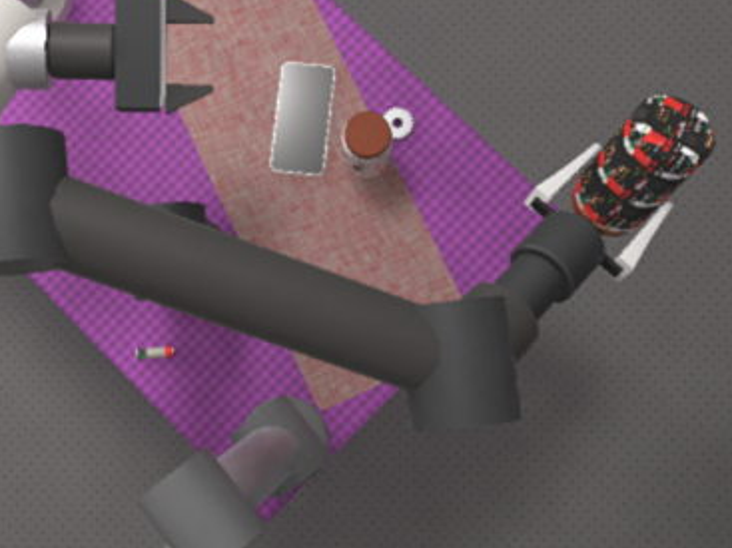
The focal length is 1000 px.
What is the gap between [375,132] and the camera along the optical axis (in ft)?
4.007

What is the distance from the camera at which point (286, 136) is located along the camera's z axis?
1.347 meters

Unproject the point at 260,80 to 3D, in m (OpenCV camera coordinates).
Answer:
(-0.146, -0.267, 1.363)

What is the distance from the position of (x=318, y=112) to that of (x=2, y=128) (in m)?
0.658

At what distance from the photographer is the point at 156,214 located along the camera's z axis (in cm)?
79.0

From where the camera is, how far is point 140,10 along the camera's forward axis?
96.7 centimetres

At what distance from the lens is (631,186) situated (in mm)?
1014

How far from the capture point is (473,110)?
2003mm

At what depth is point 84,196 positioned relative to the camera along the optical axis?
0.766 meters

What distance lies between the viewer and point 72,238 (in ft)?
2.484

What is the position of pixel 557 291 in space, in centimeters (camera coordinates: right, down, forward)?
(17.3, 1.6, 92.9)

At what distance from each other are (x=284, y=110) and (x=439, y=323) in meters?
0.600

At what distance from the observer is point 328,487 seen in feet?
6.339

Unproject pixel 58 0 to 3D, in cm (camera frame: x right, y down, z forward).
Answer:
(-42.3, -37.7, 133.6)
